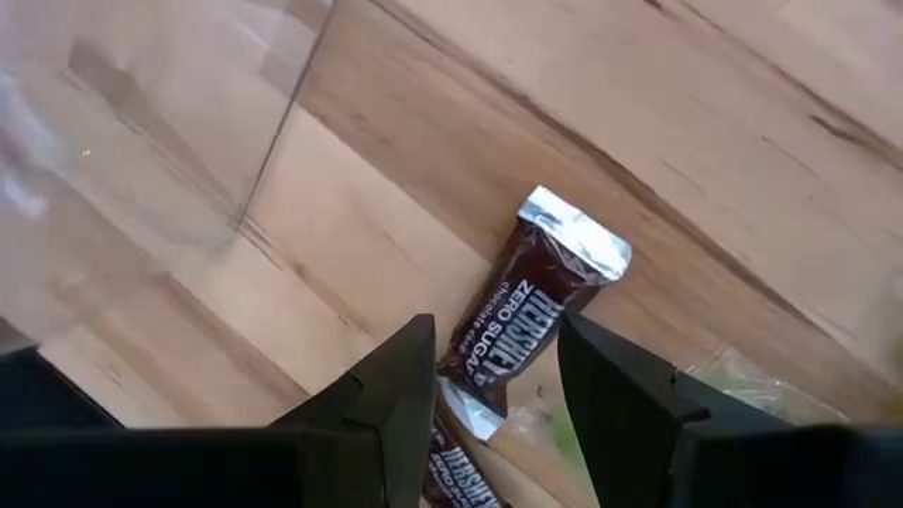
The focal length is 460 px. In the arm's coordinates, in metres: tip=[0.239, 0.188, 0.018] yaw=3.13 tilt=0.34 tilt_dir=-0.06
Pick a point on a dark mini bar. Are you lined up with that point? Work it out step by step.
Dark mini bar: pixel (535, 323)
Where the gripper would land: (521, 304)
Offset right in the image ≈ 0.004 m
Offset up in the image ≈ -0.005 m
Image right, in the arm's axes = (cos(yaw), sin(yaw)) = (cos(3.13), sin(3.13)) = (-1.000, 0.012)
Image up, in the arm's axes = (-sin(yaw), cos(yaw)) = (-0.012, -1.000)
Move = offset right * image right + offset up * image up = 0.004 * (-1.000, 0.012) + (-0.005) * (-0.012, -1.000) = (-0.004, 0.005) m
Goal = tip + move = (0.239, 0.188) + (-0.004, 0.005) = (0.235, 0.193) m
Distance to move = sqrt((-0.004)^2 + 0.005^2) = 0.006 m
Lined up (within 0.02 m)? 0.006 < 0.02, so yes
